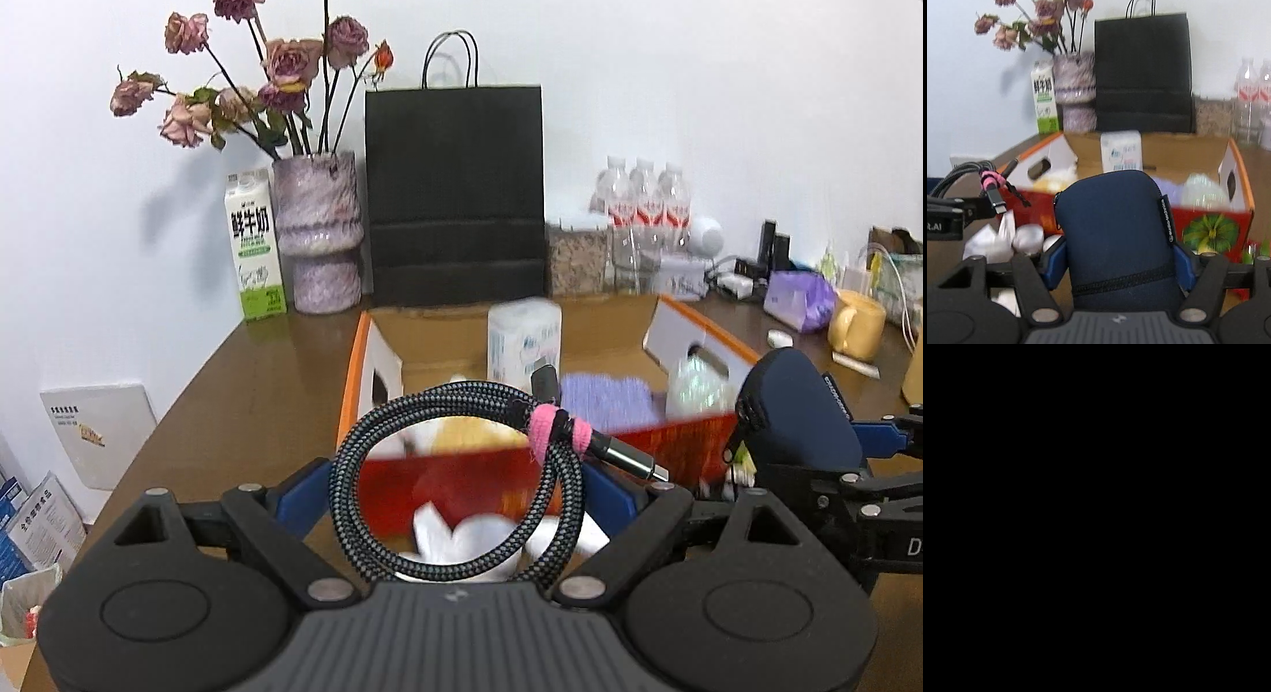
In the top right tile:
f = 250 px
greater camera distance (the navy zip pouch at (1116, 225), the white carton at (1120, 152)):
the white carton
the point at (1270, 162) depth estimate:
45.5 cm
